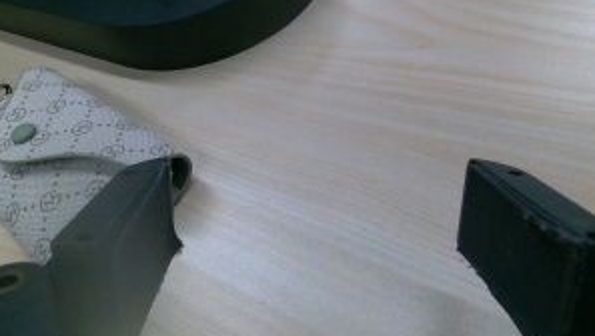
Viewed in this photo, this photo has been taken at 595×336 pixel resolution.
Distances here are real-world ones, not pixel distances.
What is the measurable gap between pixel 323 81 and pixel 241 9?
51mm

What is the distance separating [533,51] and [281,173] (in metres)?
0.11

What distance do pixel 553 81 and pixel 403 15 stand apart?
72 millimetres

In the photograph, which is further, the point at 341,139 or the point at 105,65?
the point at 105,65

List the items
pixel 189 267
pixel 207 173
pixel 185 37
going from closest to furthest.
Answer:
pixel 189 267
pixel 207 173
pixel 185 37

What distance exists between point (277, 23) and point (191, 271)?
0.417ft

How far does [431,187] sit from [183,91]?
12.4 cm

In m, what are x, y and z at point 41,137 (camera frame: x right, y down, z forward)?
(-0.104, -0.013, 0.170)

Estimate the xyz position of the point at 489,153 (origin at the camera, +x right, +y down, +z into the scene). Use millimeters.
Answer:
(69, -5, 159)

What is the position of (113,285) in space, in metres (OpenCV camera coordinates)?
(-0.029, 0.018, 0.067)

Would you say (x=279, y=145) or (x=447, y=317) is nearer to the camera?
(x=447, y=317)

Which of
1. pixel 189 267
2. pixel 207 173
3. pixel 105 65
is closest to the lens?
pixel 189 267

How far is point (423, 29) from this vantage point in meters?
0.20

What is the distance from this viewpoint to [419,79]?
0.603 feet

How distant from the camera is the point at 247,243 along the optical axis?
0.16m

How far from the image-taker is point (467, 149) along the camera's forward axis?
162 mm

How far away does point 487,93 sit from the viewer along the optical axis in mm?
173

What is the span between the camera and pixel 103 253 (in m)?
0.07

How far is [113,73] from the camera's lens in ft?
0.75

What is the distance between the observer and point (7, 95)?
0.23 metres

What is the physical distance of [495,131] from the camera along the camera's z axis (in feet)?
0.54
